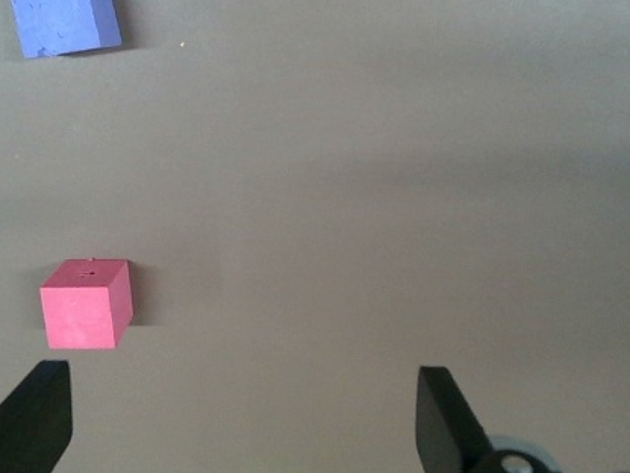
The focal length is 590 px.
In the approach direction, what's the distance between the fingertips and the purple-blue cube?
about 29.3 centimeters
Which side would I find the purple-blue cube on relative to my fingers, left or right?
left
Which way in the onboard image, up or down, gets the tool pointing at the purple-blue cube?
up
